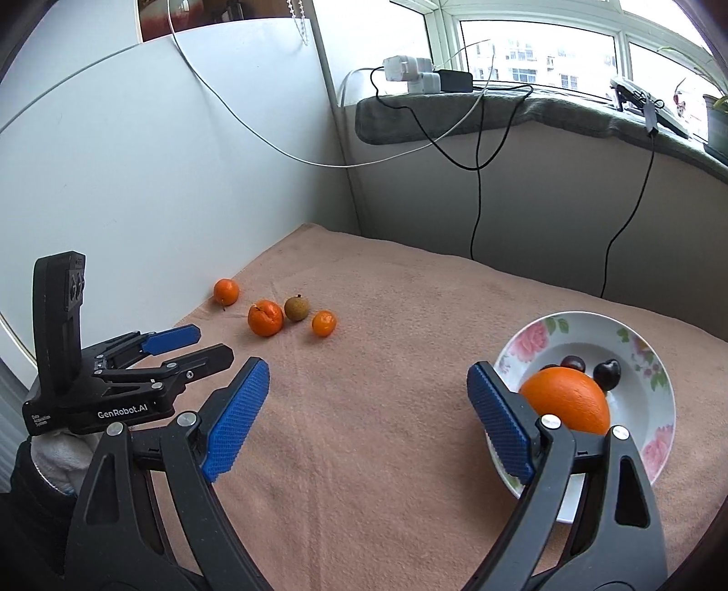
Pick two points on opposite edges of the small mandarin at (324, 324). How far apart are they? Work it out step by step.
Actual size ≈ 2.8 cm
Opposite edges: (324, 310), (324, 338)
Apparent size = 338 - 310 = 28 px
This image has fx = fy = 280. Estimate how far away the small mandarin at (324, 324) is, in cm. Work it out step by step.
Depth = focal length × actual size / apparent size = 280 × 2.8 / 28 = 28.0 cm
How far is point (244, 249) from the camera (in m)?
0.402
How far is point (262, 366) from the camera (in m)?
0.106
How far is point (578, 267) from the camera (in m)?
0.352
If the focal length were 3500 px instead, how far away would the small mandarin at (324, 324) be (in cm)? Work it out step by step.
Depth = focal length × actual size / apparent size = 3500 × 2.8 / 28 = 350.0 cm
